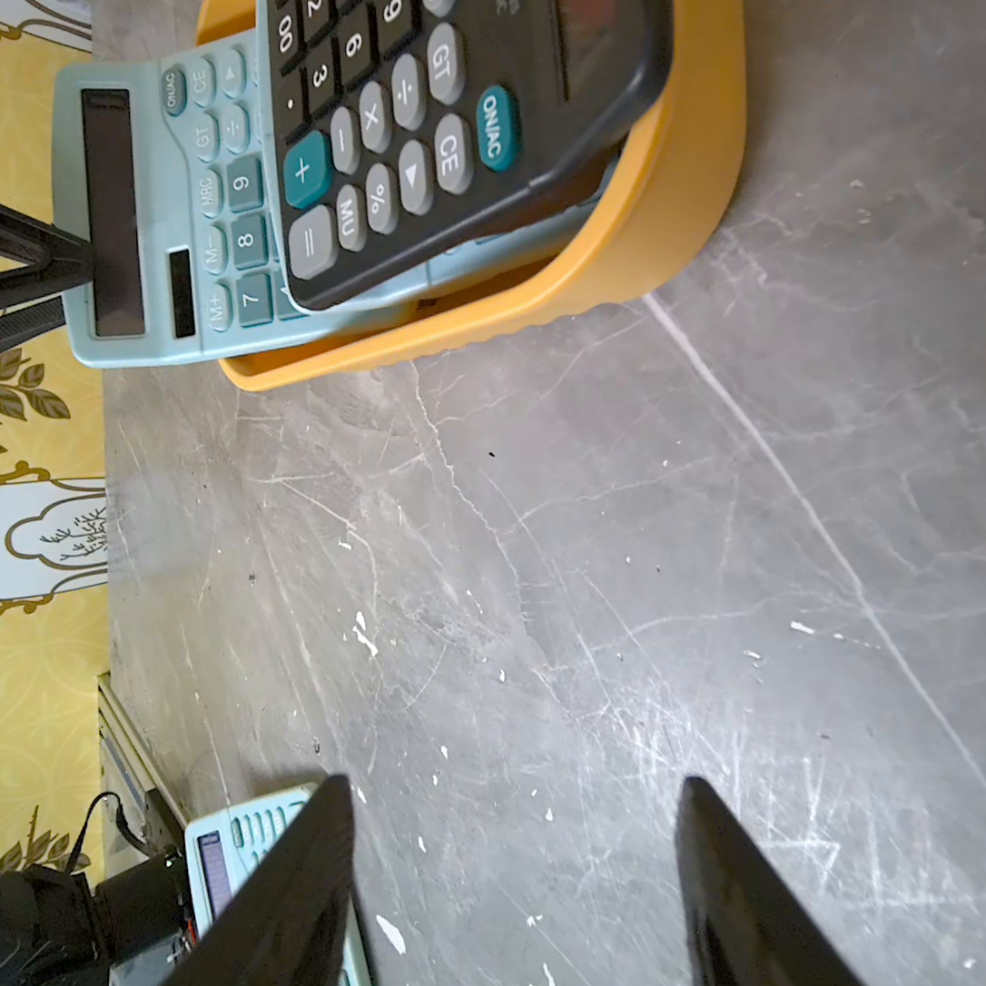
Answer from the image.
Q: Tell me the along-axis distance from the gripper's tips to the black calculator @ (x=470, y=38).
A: The fingertips would draw even with the black calculator @ (x=470, y=38) after a forward move of 11.8 centimeters.
